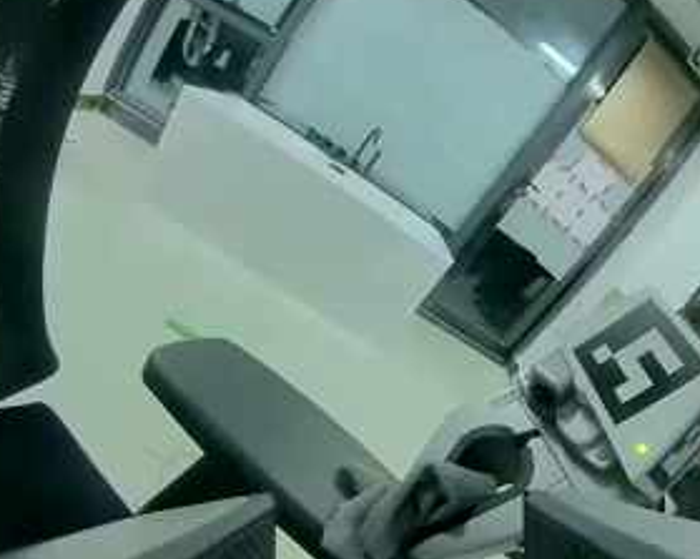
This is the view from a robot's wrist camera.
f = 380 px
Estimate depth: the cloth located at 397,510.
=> About 17 cm
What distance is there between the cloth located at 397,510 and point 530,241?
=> About 264 cm
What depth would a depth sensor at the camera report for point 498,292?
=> About 261 cm
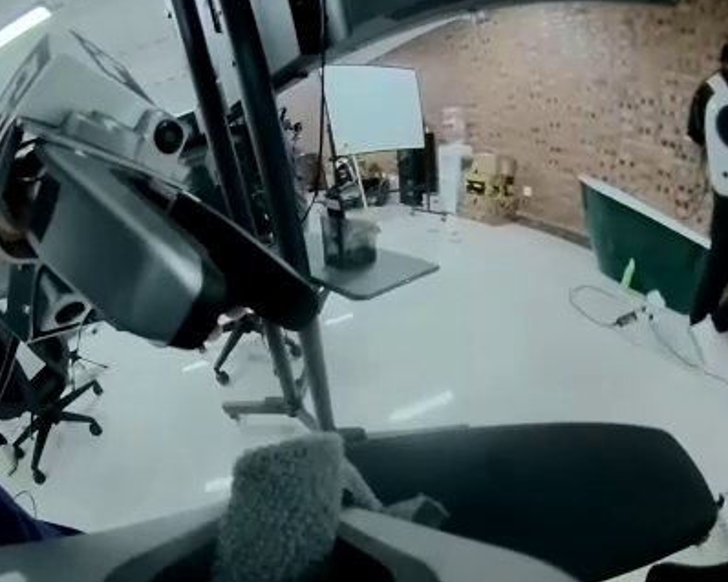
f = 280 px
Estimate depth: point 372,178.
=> About 477 cm
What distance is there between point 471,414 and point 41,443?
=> About 194 cm
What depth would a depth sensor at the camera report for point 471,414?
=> About 98 cm
